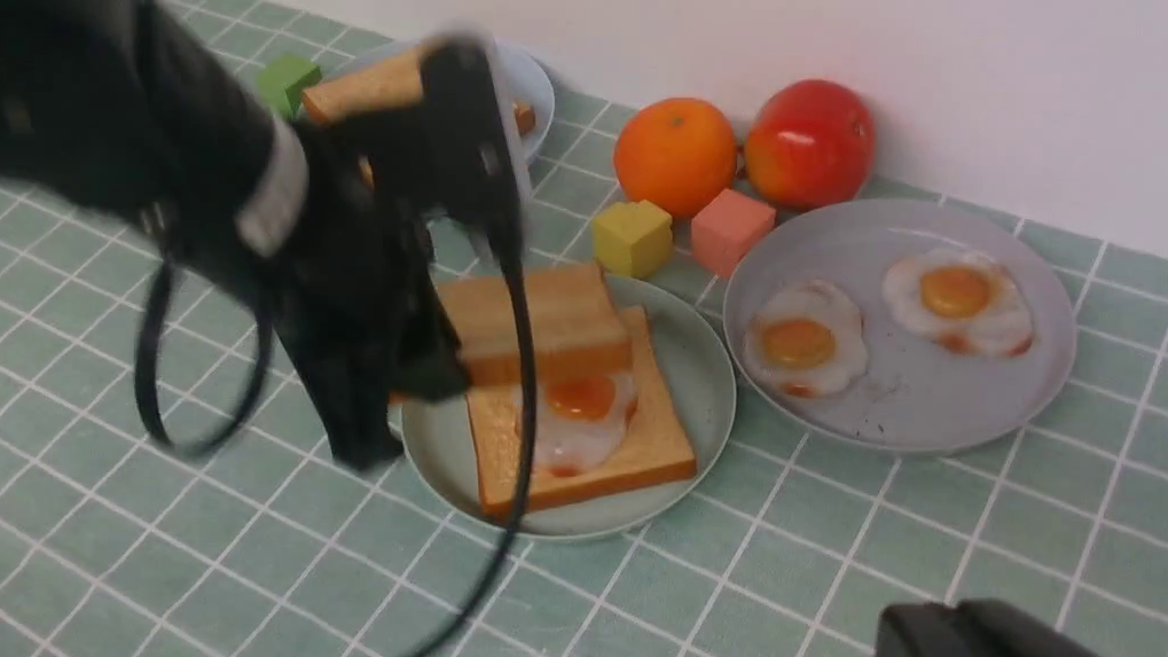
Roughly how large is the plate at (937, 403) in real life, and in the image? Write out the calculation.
True size ≈ 18.8 cm
Opposite edges: (723, 326), (1075, 326)
Apparent size = 1075 − 723 = 352 px
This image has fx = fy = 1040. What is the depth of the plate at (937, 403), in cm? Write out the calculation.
Distance from the camera = focal length × true size ÷ apparent size = 1040 × 18.8 ÷ 352 = 55.5 cm
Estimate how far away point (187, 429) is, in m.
0.638
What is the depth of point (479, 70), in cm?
37.3
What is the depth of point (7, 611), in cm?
57.6
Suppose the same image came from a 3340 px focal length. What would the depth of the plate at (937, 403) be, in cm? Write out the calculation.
Distance from the camera = focal length × true size ÷ apparent size = 3340 × 18.8 ÷ 352 = 178.4 cm
